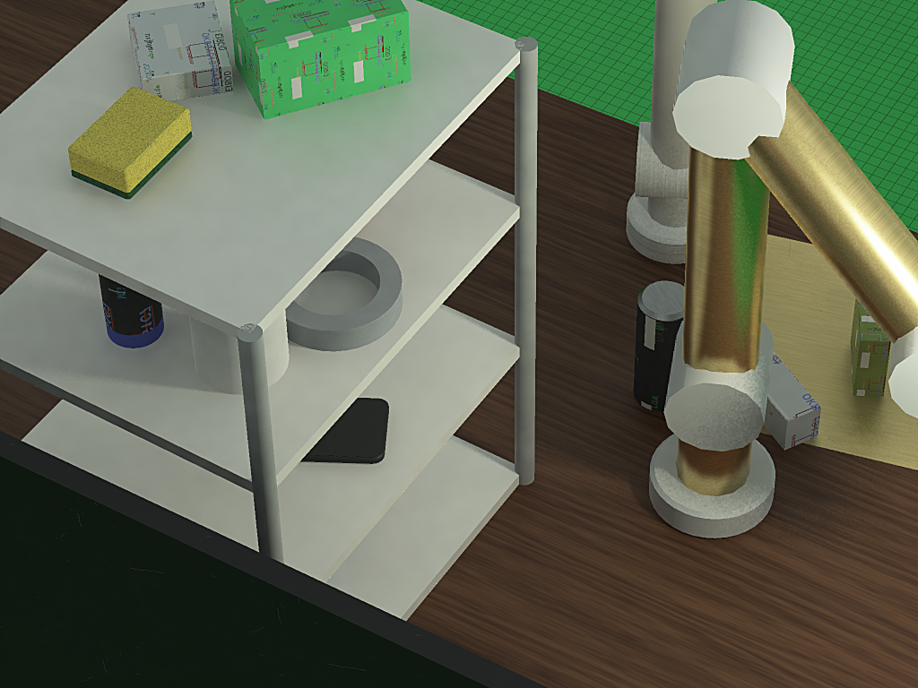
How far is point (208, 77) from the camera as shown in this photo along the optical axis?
224.4 cm

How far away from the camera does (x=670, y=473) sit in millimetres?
2634

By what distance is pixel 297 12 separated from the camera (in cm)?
221.5

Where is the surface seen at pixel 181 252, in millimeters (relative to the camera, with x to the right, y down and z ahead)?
(-209, -69, 2133)

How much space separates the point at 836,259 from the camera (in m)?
2.294

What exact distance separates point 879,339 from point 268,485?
0.756 meters

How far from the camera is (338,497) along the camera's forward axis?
241.9 centimetres

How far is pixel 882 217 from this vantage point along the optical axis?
228.5cm

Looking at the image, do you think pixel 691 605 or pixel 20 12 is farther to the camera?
pixel 20 12

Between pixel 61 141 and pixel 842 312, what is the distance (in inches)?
36.56

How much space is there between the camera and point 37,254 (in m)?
2.899

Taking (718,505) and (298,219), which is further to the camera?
(718,505)

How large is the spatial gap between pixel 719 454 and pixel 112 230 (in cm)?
68.0

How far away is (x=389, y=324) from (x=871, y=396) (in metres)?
0.634

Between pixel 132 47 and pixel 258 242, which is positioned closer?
pixel 258 242

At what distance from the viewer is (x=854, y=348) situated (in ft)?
8.999

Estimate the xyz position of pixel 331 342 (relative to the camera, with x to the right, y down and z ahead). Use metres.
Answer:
(-0.103, -0.001, 2.292)

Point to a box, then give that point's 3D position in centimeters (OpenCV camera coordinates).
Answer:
(318, 50), at (-10.9, -22.9, 220.7)
